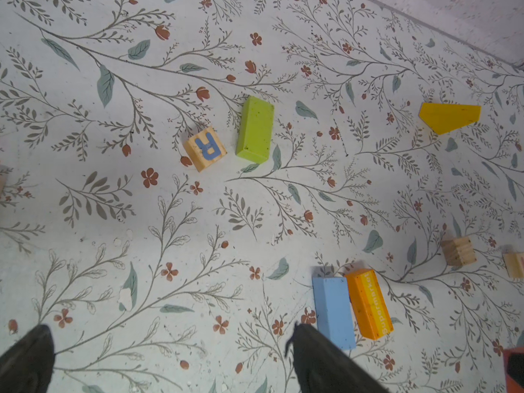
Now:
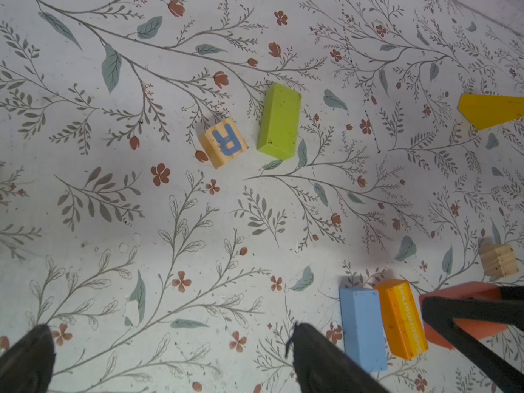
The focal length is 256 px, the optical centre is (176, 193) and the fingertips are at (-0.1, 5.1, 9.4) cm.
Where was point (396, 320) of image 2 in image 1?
[364, 304]
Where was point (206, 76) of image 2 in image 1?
[189, 91]
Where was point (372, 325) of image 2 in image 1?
[341, 309]
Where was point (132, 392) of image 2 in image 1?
[126, 369]
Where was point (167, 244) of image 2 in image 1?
[156, 239]
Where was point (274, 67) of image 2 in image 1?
[251, 82]
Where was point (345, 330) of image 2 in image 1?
[318, 314]
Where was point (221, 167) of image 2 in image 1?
[203, 171]
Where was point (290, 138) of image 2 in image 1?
[265, 144]
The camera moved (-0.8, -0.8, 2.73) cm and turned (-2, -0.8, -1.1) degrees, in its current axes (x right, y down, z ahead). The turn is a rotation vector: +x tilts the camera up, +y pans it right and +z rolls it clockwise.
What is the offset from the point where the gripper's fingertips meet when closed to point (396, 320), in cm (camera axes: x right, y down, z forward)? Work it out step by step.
Match in image 1: (364, 304)
Lens distortion: small
Without the rotation = (364, 304) rotated by (2, 0.8, 1.1) degrees = (365, 298)
Disparity in x = 365 - 396 = -31 px
Pixels from centre = 365 - 176 = 189 px
Depth = (focal length * move right - pixels from centre * move ahead) / disparity = (256 * (-0.8) - 189 * 2.73) / (-31) = (-204.8 - 515.97) / (-31) = -720.77 / (-31) = 23.3 cm
Right of the camera: about 20.3 cm
Down from the camera: about 10.8 cm
Offset = (right, down, depth) - fingertips = (20.3, 10.8, 23.3) - (-0.1, 5.1, 9.4) = (20.4, 5.7, 13.9) cm
Between the fingers? no
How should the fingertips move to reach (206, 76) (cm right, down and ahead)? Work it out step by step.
Match in image 1: (189, 91)
Lens distortion: small
Without the rotation = (189, 91) rotated by (2, 0.8, 1.1) degrees = (195, 81)
Disparity in x = 195 - 206 = -11 px
Pixels from centre = 195 - 176 = 19 px
Depth = (focal length * move right - pixels from centre * move ahead) / disparity = (256 * (-0.8) - 19 * 2.73) / (-11) = (-204.8 - 51.87) / (-11) = -256.67 / (-11) = 23.3 cm
Right of the camera: about 2.8 cm
Down from the camera: about -10.1 cm
Offset = (right, down, depth) - fingertips = (2.8, -10.1, 23.3) - (-0.1, 5.1, 9.4) = (2.9, -15.2, 13.9) cm
Between the fingers? no
